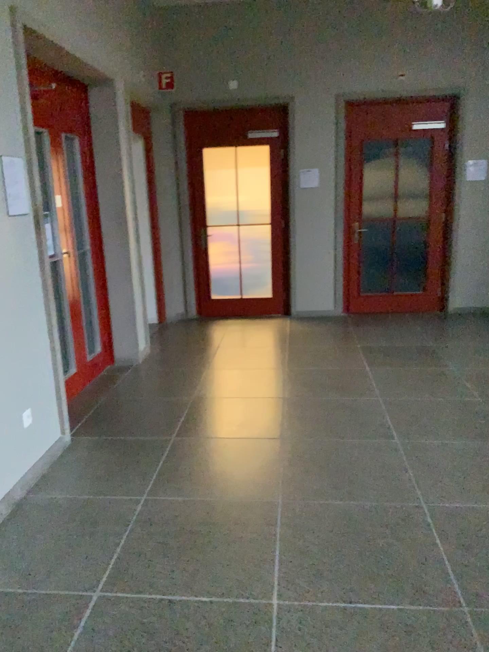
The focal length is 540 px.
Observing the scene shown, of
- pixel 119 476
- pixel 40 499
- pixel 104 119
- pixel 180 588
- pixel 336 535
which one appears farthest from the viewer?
pixel 104 119

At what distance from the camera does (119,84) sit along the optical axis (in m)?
4.55

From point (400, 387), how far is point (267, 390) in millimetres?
1001

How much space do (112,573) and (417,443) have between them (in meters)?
1.89

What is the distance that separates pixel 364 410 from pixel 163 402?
4.72 feet

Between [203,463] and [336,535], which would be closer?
[336,535]

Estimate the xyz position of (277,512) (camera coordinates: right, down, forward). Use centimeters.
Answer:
(16, 92, 258)

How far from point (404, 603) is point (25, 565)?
151cm

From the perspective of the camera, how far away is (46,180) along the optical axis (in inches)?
136

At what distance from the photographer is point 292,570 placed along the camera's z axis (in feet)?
7.17

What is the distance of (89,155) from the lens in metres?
4.38

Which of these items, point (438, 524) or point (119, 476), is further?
point (119, 476)

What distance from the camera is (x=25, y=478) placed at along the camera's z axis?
9.32ft

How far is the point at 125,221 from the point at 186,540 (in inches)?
121

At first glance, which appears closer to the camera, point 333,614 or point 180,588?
point 333,614

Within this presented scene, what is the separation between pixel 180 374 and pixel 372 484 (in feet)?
7.09

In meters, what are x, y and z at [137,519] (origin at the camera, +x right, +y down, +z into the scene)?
(-0.50, 0.94, 2.54)

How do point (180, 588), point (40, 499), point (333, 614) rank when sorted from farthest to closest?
point (40, 499)
point (180, 588)
point (333, 614)

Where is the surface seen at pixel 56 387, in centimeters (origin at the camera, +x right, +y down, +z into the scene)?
(-112, 41, 325)

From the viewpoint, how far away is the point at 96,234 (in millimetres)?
4578

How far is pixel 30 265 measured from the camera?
9.69 feet

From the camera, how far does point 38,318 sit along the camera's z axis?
9.92 feet

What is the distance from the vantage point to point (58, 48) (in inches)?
132
